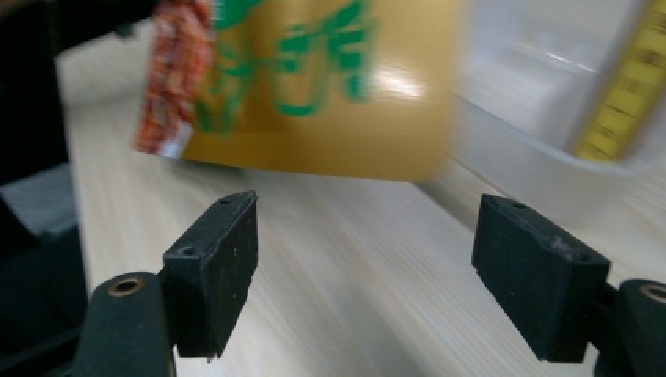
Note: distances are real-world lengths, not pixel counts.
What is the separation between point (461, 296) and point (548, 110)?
0.144m

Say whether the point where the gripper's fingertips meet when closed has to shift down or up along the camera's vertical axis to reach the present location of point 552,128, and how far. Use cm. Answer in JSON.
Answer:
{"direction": "up", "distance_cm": 4.4}

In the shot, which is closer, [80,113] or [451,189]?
[451,189]

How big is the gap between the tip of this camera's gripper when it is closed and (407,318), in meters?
0.072

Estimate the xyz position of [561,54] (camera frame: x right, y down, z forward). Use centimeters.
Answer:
(17.0, -9.9, 25.1)

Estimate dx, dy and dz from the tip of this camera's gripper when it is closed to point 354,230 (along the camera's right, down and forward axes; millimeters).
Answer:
(3, 17, 77)

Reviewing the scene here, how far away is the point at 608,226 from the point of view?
16.6 cm

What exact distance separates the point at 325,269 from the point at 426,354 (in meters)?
0.061

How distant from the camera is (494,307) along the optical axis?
15.1 cm

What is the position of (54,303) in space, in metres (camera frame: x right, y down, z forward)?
(-0.220, 0.092, 0.268)

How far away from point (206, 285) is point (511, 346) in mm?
132

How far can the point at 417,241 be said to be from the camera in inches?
7.01

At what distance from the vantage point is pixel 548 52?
256 mm

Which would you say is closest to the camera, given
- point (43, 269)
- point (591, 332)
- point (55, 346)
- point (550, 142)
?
point (591, 332)

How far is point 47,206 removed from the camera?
1214mm

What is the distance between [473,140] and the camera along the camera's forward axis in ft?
0.576

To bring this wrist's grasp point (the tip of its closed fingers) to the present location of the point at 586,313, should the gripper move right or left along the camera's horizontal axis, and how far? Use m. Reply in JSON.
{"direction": "right", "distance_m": 0.041}

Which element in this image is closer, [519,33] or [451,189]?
[451,189]

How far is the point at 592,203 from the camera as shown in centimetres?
14.8

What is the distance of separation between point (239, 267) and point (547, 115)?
221 millimetres

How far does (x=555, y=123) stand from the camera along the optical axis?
212mm

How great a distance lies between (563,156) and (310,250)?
12.4 cm

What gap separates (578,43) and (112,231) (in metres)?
0.348

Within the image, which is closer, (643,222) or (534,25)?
(643,222)

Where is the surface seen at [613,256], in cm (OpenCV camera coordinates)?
(13.0, 3.2, 15.6)

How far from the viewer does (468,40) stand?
28.8 cm

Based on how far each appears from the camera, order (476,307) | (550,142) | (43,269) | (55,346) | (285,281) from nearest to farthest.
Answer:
(476,307)
(285,281)
(550,142)
(55,346)
(43,269)
